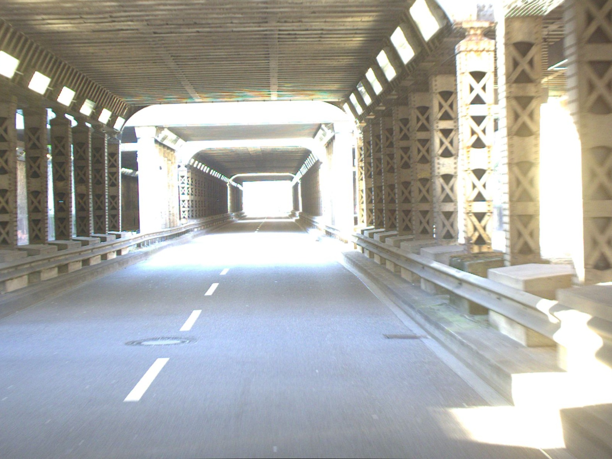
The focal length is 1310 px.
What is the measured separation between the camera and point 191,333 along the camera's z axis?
1575cm

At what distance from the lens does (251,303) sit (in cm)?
1996

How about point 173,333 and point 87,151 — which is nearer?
point 173,333

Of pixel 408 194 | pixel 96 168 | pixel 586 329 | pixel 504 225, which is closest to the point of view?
pixel 586 329

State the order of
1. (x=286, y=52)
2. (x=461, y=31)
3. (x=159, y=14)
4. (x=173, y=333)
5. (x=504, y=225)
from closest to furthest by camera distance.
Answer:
(x=173, y=333)
(x=504, y=225)
(x=461, y=31)
(x=159, y=14)
(x=286, y=52)

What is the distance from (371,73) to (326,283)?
33.5ft

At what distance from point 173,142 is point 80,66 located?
26.5 metres

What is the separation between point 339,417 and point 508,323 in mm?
4346

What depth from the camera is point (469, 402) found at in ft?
33.6

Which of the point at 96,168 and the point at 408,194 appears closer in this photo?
the point at 408,194

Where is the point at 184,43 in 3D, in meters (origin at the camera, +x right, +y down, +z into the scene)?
(-2.44, -3.69, 26.19)

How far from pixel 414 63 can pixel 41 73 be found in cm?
719

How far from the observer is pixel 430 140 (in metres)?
24.4

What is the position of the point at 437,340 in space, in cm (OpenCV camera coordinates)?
(151, 126, 1501)

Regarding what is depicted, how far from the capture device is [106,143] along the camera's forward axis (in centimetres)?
3736

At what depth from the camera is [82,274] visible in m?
26.9

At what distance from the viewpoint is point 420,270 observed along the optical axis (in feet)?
73.3

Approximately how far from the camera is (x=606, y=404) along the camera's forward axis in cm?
883

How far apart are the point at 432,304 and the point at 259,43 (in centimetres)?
1042

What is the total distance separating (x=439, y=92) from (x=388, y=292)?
4375mm

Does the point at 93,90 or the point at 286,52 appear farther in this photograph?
the point at 93,90

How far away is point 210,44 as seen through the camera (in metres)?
26.5

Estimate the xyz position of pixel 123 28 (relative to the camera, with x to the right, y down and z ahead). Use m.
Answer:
(-3.29, -3.61, 23.59)
